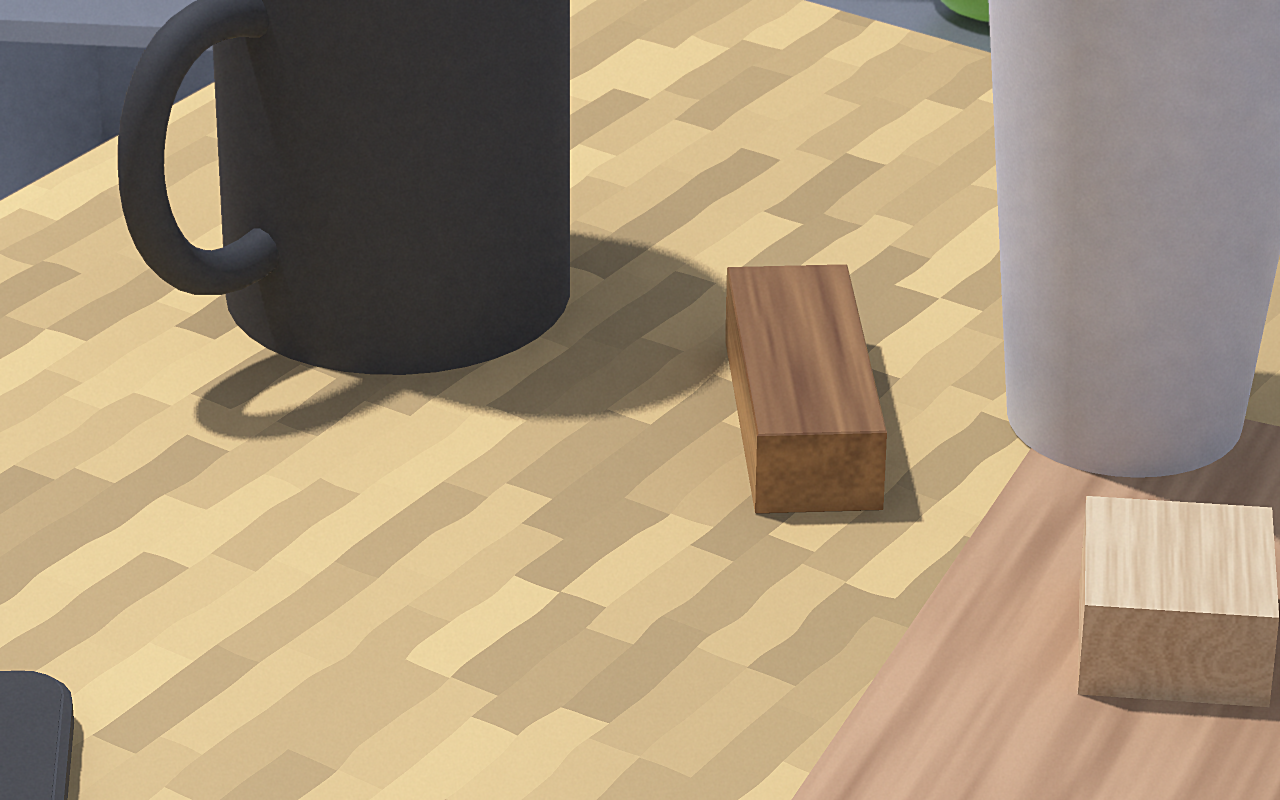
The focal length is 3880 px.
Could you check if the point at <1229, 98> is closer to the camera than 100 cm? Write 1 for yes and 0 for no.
1
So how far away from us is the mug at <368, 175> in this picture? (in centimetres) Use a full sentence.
From the lens, the mug at <368, 175> is about 82.4 cm away.
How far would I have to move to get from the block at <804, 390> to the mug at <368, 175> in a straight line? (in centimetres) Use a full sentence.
In the real scene, the block at <804, 390> and the mug at <368, 175> are separated by 10.4 cm, point to point.
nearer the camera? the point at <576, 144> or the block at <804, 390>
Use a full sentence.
Of the point at <576, 144> and the block at <804, 390>, nearest the camera position is the block at <804, 390>.
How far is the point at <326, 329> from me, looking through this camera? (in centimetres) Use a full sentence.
The point at <326, 329> is at a depth of 84.6 cm.
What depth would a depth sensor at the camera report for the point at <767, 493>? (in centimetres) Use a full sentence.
The estimated depth of the point at <767, 493> from the camera is 79.8 cm.
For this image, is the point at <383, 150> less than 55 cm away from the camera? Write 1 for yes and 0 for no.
0
